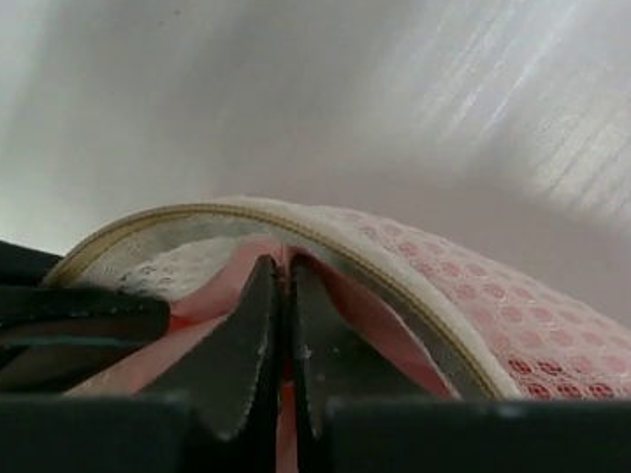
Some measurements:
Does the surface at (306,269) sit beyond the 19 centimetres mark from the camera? No.
